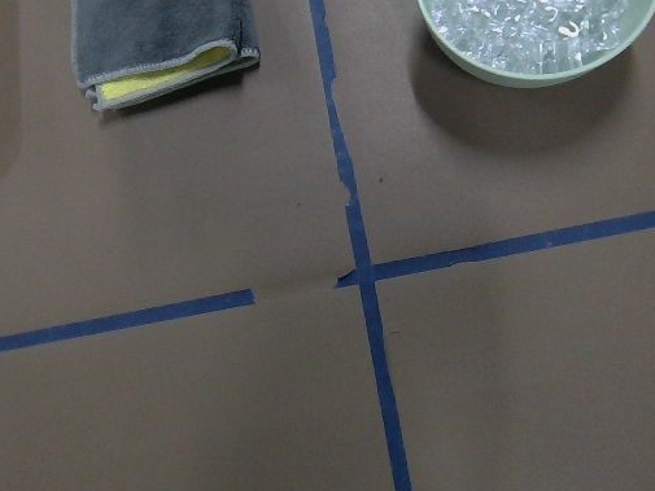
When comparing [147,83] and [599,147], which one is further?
[147,83]

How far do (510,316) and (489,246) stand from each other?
0.142 feet

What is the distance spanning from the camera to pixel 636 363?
1.136 feet

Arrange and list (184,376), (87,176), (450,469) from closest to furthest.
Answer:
(450,469) < (184,376) < (87,176)

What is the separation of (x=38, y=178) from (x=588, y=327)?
0.368 meters

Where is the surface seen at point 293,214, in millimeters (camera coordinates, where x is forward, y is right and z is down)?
(384, -22, -20)

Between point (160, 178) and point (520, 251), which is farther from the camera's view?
point (160, 178)

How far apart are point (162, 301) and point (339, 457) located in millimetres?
147

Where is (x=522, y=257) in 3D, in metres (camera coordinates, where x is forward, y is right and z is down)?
(0.362, 0.117, 0.007)

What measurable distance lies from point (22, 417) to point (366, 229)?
0.252m

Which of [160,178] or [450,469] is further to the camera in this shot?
[160,178]

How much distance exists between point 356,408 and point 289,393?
0.135 ft

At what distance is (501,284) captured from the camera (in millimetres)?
362

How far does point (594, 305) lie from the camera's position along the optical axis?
0.353 metres

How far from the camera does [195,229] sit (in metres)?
0.391

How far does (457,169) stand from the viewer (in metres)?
0.374

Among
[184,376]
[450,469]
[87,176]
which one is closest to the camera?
[450,469]

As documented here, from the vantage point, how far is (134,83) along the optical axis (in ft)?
1.303

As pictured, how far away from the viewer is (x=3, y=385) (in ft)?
1.293

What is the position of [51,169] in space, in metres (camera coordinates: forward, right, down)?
(0.411, -0.190, -0.053)

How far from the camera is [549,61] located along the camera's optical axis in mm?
337

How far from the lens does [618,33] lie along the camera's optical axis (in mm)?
328

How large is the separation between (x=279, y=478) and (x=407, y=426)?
8.3 cm
